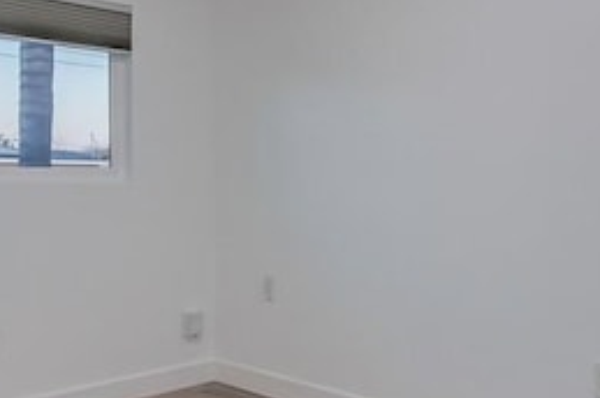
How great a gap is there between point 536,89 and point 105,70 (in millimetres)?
2081

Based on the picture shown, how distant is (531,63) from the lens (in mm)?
2645

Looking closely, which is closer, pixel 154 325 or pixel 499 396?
pixel 499 396

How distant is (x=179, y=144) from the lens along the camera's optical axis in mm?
3816

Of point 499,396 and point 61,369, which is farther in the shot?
point 61,369

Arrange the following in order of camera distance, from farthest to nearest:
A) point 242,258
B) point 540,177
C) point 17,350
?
1. point 242,258
2. point 17,350
3. point 540,177

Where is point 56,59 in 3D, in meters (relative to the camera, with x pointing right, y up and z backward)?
(-1.15, 0.66, -3.44)

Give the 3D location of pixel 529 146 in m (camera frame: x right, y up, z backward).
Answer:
(0.81, 0.18, -2.65)

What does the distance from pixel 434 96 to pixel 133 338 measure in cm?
186

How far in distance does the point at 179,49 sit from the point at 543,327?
2262 millimetres

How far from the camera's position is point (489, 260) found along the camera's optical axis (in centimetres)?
277

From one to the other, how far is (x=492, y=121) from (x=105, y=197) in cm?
182

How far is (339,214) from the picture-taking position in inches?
131

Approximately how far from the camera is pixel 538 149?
263 centimetres

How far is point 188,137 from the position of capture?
3.86 meters

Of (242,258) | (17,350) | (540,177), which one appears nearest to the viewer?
(540,177)

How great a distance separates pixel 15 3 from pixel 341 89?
4.85 ft

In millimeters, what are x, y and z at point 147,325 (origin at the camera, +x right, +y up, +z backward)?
(-771, -635, -3659)

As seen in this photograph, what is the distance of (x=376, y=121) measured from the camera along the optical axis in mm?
3161

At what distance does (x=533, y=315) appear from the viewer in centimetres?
265

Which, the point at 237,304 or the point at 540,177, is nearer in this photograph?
the point at 540,177

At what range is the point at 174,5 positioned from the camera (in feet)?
12.4

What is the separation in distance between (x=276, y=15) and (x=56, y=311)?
69.0 inches
